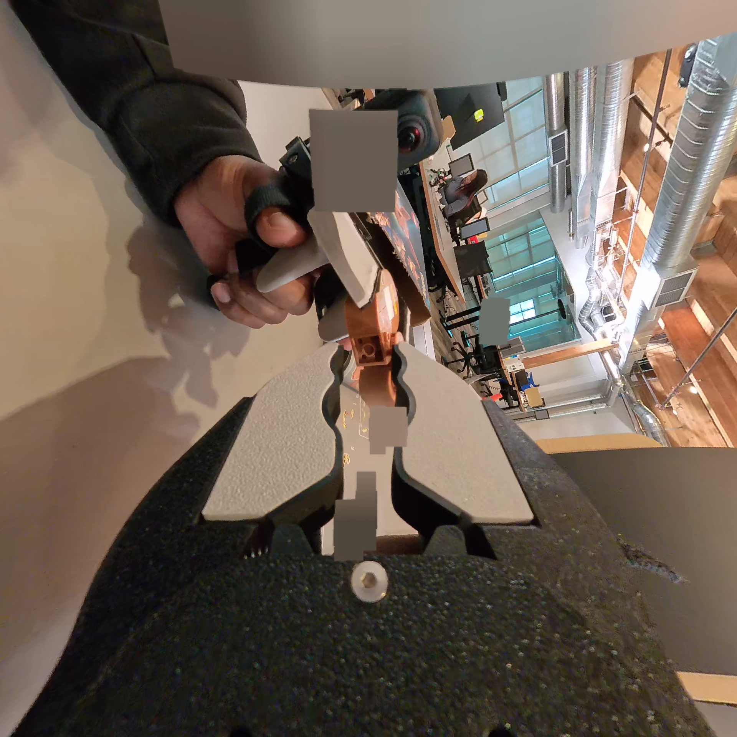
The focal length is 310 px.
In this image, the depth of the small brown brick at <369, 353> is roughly fifteen centimetres.
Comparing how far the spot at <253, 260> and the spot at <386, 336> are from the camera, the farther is the spot at <253, 260>.
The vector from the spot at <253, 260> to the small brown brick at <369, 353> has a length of ten centimetres.
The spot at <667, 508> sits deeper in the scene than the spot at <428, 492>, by forty-two centimetres.
